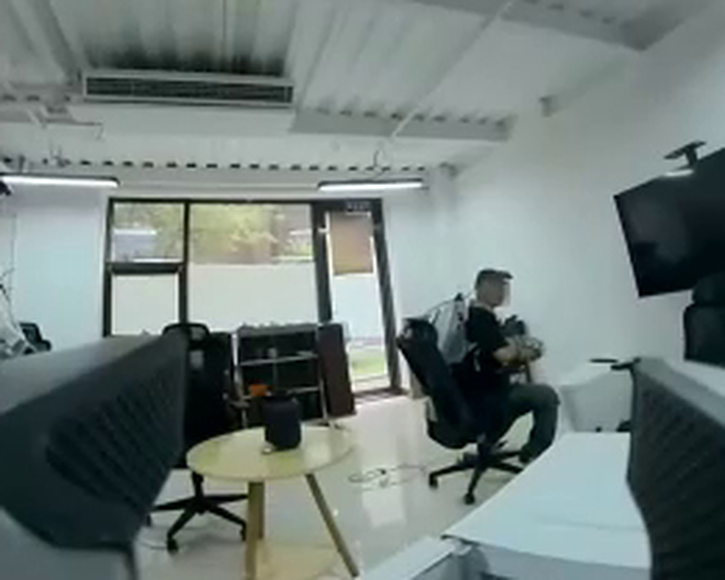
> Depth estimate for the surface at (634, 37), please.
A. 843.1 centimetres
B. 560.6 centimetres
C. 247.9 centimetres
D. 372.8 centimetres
C
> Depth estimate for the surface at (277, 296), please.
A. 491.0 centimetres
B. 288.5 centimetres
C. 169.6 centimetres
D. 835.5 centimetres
A
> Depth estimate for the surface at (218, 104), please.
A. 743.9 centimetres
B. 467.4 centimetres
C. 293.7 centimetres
C
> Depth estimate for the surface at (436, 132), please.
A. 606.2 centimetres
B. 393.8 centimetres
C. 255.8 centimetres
B
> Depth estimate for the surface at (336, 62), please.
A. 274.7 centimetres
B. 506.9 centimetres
A
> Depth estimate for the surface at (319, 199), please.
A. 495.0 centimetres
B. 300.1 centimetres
A
